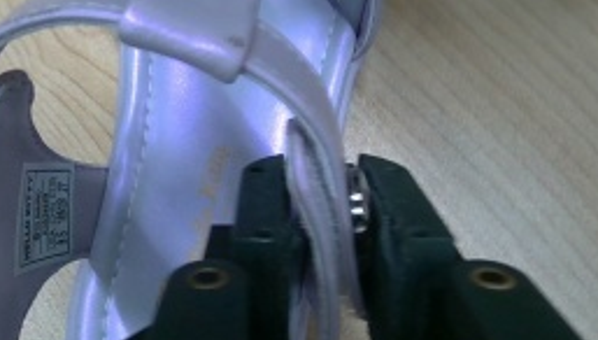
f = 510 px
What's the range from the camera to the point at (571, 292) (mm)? 135 mm
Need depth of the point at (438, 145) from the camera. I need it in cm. 13.7 cm
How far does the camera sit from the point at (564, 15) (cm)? 14.3 cm
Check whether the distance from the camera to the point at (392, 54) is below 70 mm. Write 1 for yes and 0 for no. 0
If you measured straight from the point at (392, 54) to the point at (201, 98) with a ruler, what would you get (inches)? 2.2 in
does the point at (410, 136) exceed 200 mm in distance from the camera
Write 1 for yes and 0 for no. 0
